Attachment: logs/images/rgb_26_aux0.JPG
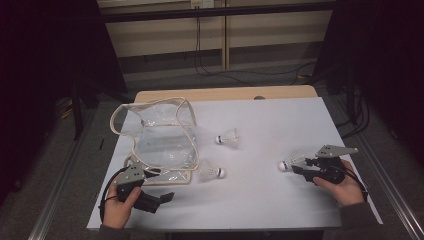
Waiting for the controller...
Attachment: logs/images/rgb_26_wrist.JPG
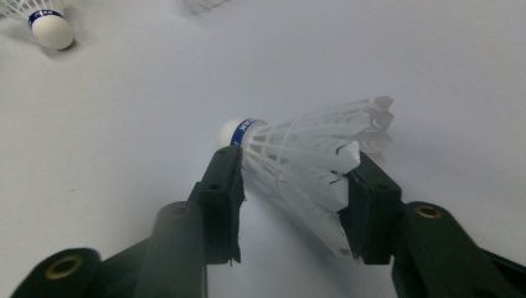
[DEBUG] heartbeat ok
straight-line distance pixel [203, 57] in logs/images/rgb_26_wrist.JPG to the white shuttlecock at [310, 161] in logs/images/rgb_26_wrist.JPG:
6in
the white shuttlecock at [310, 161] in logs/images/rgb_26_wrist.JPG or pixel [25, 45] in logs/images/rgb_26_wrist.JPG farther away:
pixel [25, 45] in logs/images/rgb_26_wrist.JPG
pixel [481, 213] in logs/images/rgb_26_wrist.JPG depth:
5in
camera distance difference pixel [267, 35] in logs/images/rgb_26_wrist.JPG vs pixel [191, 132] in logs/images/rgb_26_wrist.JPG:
2in
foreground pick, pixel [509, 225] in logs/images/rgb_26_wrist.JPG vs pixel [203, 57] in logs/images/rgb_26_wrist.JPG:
pixel [509, 225] in logs/images/rgb_26_wrist.JPG
